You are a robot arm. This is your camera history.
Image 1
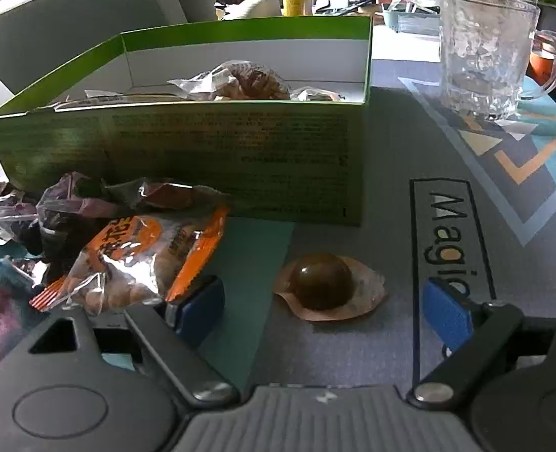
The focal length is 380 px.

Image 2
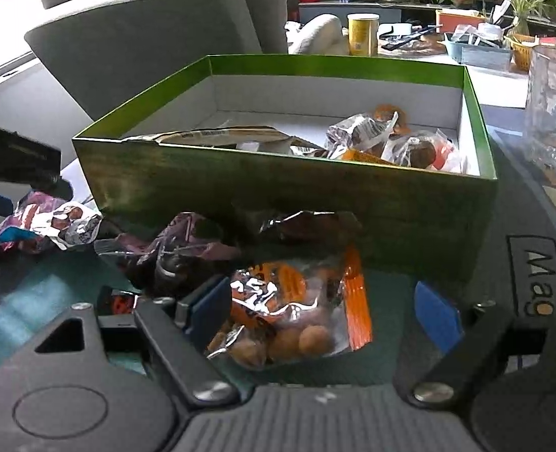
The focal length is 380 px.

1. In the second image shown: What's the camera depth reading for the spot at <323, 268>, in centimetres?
18.1
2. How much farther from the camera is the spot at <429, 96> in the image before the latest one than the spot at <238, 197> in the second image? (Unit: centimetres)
9.9
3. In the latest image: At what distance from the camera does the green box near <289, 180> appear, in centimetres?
19.4
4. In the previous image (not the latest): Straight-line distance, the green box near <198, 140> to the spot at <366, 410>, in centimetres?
15.4
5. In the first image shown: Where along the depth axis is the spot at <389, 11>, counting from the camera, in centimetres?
83.4
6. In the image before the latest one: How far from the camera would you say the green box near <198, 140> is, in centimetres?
18.0
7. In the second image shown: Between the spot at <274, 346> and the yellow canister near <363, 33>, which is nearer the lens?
spot at <274, 346>
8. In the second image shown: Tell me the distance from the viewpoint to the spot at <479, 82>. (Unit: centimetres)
72.8
